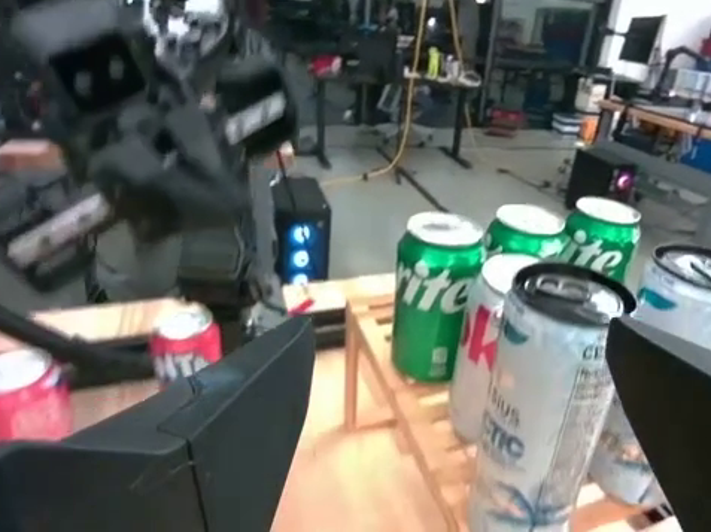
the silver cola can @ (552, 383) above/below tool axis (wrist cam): Down 6 centimetres.
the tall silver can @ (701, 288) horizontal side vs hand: Right.
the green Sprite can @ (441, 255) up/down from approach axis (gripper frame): Down 6 centimetres.
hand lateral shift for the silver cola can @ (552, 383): Right 4 centimetres.
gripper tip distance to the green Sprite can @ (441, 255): 22 centimetres.
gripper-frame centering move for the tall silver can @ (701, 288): Right 12 centimetres, then down 4 centimetres.
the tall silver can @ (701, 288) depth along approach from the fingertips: 12 centimetres.
